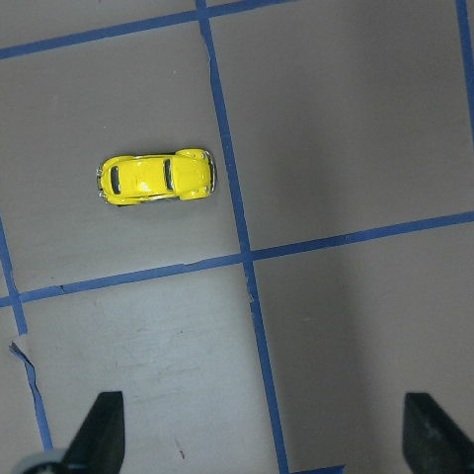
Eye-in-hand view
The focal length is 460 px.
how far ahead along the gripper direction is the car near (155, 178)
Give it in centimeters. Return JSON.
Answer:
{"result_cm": 27.1}
